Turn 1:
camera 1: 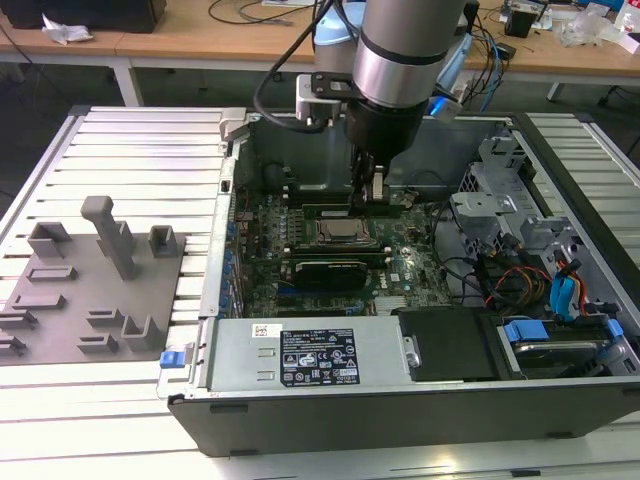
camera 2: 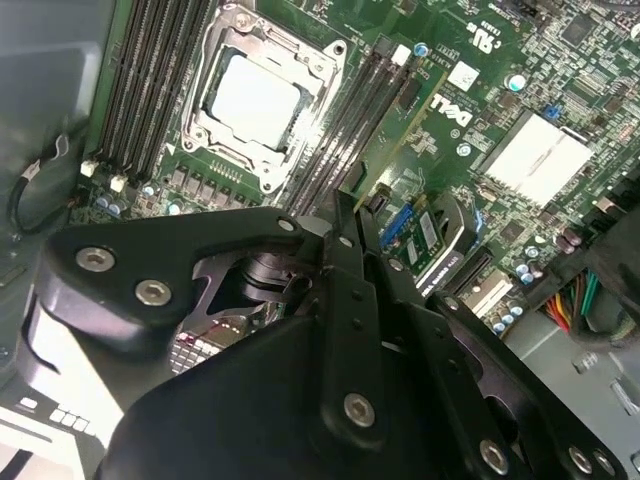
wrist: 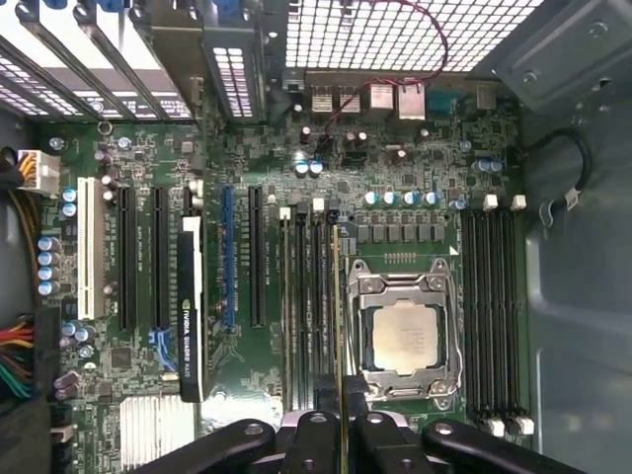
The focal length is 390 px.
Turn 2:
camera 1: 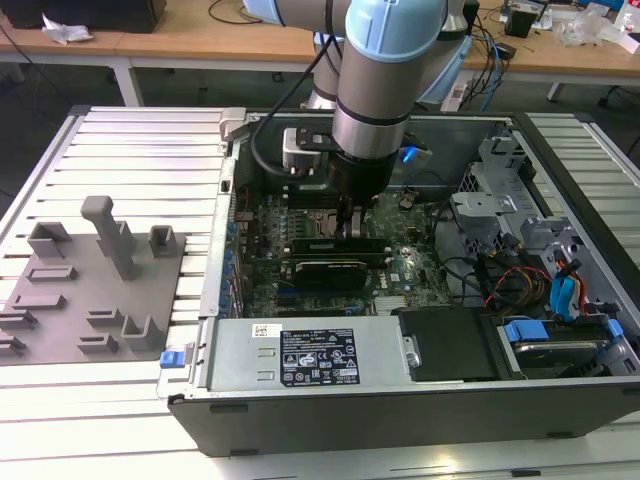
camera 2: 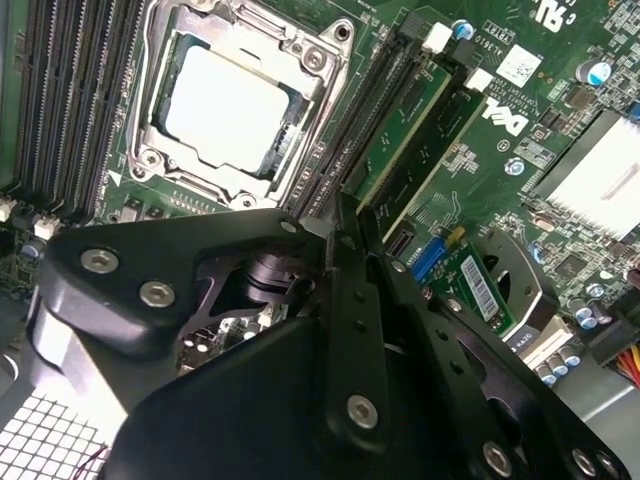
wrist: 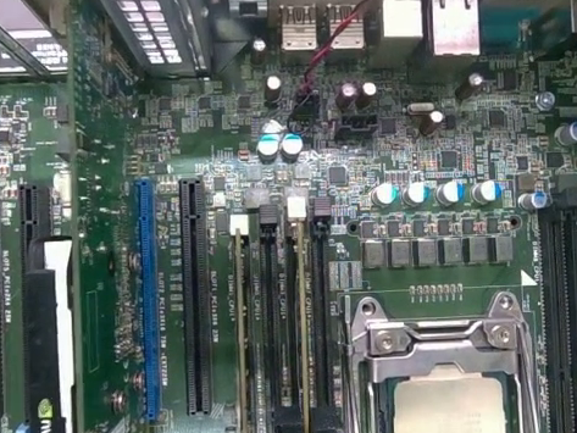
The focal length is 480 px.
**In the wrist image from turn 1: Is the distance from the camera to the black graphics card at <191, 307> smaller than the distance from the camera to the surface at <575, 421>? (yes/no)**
yes

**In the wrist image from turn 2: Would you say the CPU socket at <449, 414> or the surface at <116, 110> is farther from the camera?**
Looks like the CPU socket at <449, 414>.

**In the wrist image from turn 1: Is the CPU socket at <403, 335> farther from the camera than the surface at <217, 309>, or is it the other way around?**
Farther: the CPU socket at <403, 335>

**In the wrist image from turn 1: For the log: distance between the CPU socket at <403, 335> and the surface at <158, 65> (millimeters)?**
About 207 mm.

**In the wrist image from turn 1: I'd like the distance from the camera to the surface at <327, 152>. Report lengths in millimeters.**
Close to 261 mm.

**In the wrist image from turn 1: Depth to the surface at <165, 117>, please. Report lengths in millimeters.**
Roughly 245 mm from the viewpoint.

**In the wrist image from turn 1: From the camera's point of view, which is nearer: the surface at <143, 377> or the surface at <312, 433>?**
the surface at <312, 433>

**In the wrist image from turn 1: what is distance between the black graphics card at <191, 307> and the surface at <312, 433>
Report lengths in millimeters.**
Around 100 mm.

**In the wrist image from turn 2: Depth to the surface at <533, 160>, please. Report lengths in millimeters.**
200 mm, roughly.

